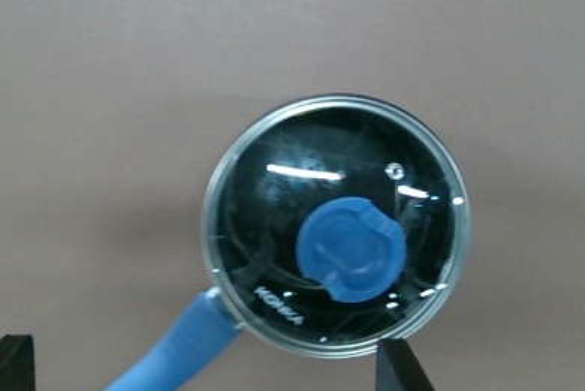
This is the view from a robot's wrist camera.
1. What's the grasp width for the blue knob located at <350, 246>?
Approximately 6.3 centimeters.
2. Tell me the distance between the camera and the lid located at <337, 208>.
Approximately 32.3 centimeters.
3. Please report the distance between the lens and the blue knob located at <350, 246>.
Approximately 33.0 centimeters.
